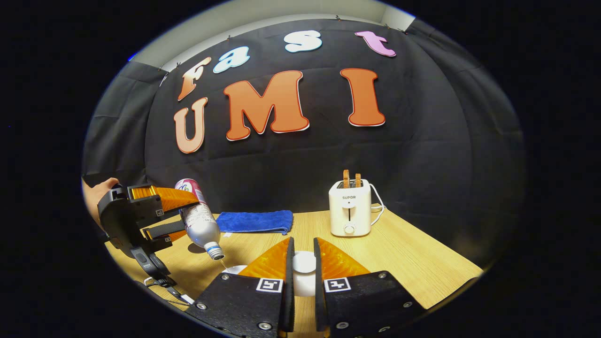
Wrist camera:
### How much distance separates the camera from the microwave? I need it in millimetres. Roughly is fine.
Not in frame

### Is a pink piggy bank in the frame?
No

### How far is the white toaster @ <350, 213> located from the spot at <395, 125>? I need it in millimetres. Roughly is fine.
450

